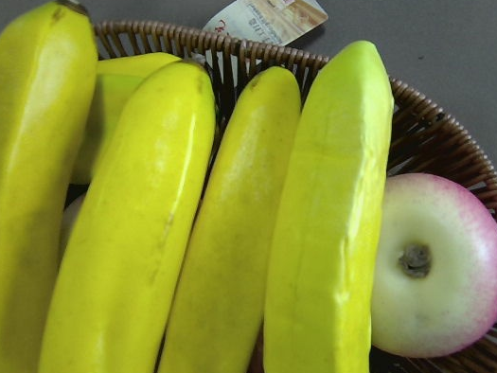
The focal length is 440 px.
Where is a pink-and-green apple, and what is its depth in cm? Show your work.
Position in the image: (443, 261)
Opposite edges: (433, 356), (453, 182)
Span in the image = √((453 − 433)² + (356 − 182)²) = 175 px
Actual span ≈ 7.2 cm
Distance = focal length × actual span / span in the image = 440 × 7.2 / 175 = 18.1 cm
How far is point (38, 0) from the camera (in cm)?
27.5
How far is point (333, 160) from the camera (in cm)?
15.5
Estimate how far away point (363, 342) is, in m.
0.16
